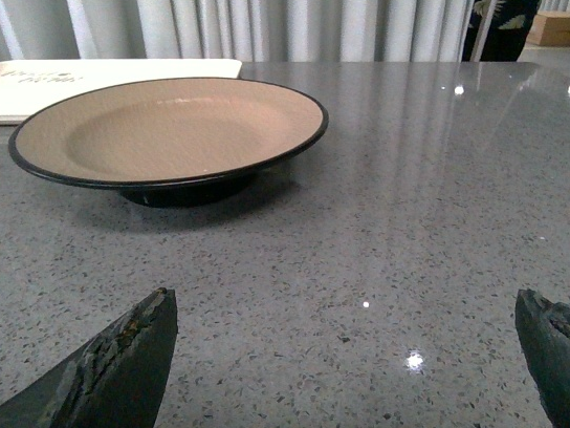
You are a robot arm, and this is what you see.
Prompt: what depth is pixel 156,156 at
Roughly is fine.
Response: 34 cm

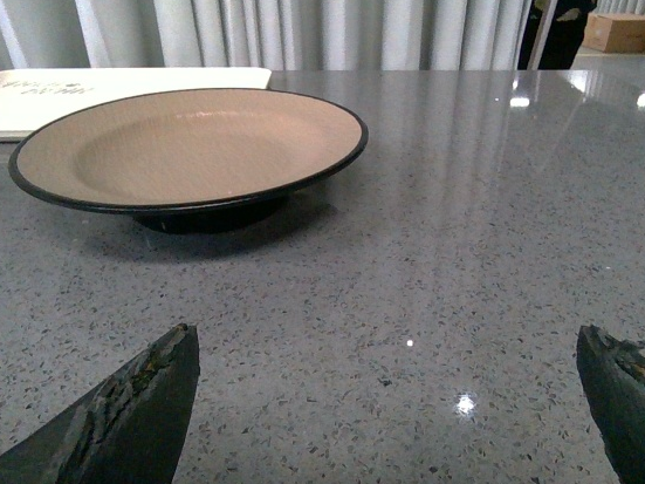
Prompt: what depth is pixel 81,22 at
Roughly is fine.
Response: 69 cm

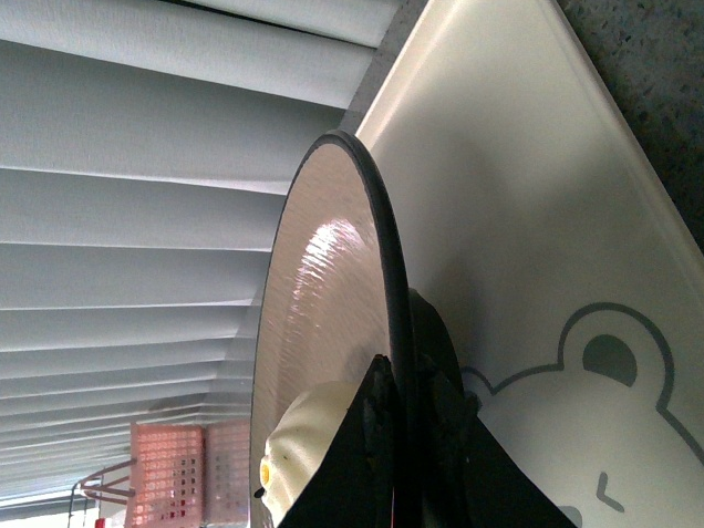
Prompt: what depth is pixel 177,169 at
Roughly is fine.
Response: 35 cm

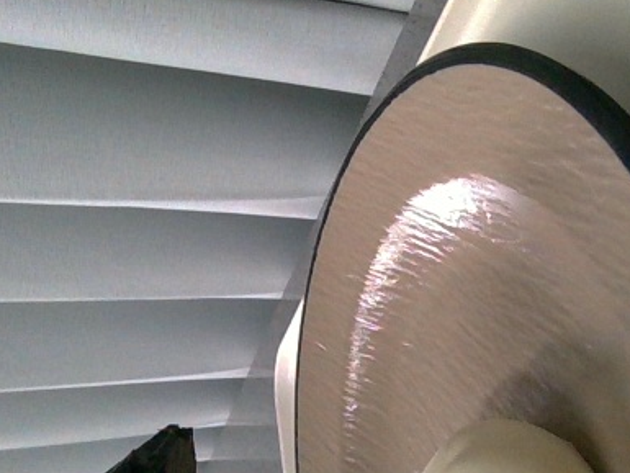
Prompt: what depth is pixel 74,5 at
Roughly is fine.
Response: 29 cm

